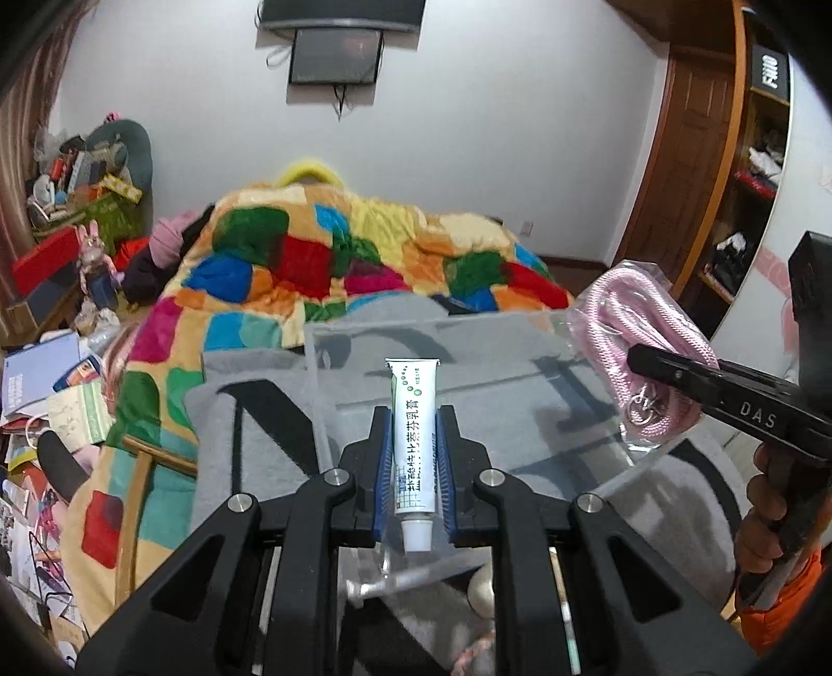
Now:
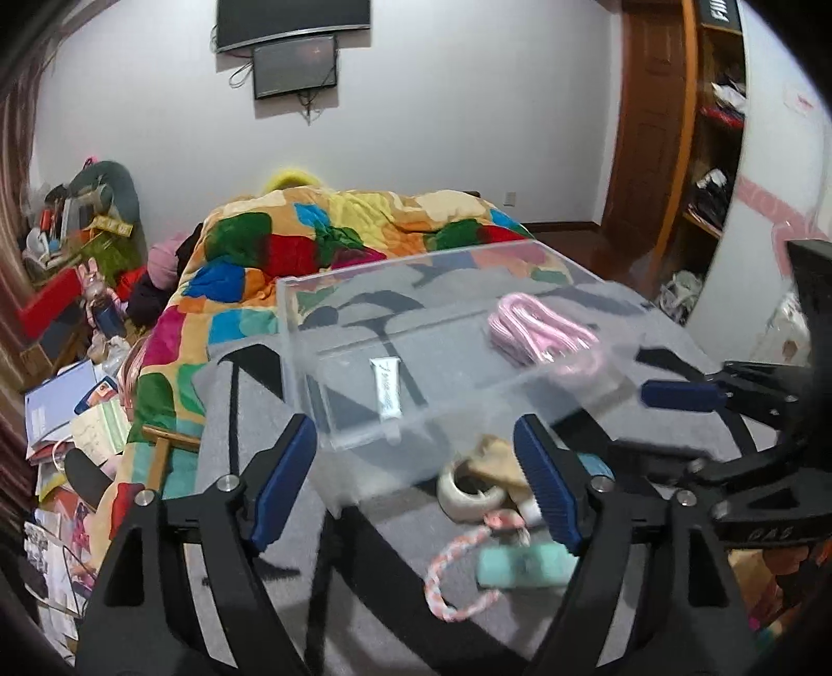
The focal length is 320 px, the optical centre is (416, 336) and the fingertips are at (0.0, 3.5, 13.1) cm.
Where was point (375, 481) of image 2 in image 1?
[402, 571]
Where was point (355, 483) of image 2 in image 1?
[381, 570]
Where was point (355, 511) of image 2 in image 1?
[378, 603]
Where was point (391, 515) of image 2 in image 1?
[416, 608]
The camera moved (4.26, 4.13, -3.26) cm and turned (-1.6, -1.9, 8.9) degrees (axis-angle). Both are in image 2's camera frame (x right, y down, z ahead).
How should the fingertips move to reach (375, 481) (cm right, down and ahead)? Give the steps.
Same point in image 1: (402, 571)
Lens distortion: too large to triangulate
Depth ≈ 16.3 cm
Right of the camera ≈ -2.2 cm
Down from the camera ≈ 8.0 cm
From the fingertips = (right, down, depth) − fingertips = (-2.2, 8.0, 16.3) − (0.0, 3.5, 13.1) = (-2.2, 4.5, 3.2) cm
Between the fingers? no
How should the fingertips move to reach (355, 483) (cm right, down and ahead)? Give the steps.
Same point in image 1: (381, 570)
Lens distortion: too large to triangulate
Depth ≈ 15.7 cm
Right of the camera ≈ -3.2 cm
Down from the camera ≈ 7.9 cm
From the fingertips = (right, down, depth) − fingertips = (-3.2, 7.9, 15.7) − (0.0, 3.5, 13.1) = (-3.2, 4.4, 2.6) cm
Between the fingers? no
